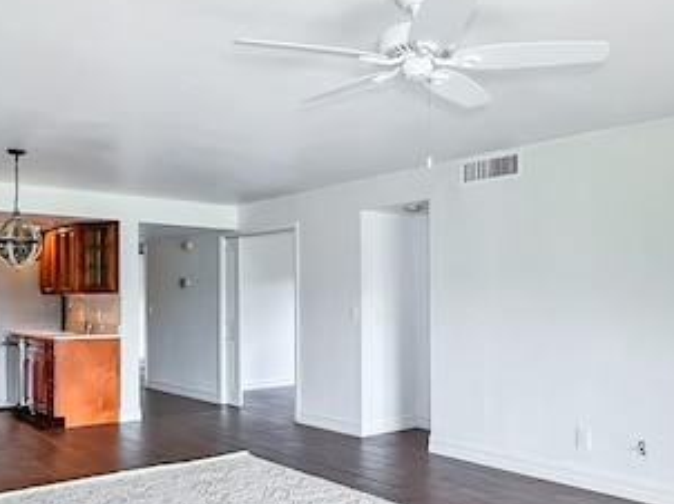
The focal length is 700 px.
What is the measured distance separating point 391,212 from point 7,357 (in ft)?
17.1

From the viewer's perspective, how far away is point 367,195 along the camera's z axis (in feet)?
20.9

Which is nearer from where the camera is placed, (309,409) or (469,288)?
(469,288)

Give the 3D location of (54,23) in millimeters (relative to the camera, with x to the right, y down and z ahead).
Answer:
(-1092, -885, 2849)

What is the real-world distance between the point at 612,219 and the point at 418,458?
7.78 ft

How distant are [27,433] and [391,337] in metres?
3.59

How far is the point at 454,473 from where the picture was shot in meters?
4.91

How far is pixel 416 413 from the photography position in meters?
6.76

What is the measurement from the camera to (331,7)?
262 centimetres

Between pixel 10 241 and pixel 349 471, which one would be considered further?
pixel 10 241

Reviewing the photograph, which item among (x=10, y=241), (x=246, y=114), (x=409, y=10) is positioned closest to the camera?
(x=409, y=10)

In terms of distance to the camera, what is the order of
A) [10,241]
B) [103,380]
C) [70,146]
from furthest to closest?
[103,380] > [10,241] > [70,146]

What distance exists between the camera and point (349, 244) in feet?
21.5

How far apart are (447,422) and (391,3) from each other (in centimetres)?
379

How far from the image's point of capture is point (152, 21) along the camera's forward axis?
281cm

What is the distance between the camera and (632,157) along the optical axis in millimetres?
4353

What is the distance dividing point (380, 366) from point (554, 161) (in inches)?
104

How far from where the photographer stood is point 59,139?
4.82 m

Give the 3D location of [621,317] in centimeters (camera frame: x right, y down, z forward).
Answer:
(184, 43, 437)

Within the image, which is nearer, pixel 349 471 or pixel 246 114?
pixel 246 114

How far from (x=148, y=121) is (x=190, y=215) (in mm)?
3514

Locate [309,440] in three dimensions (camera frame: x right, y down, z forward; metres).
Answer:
(-0.24, 1.70, 6.21)

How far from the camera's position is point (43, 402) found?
24.8 ft
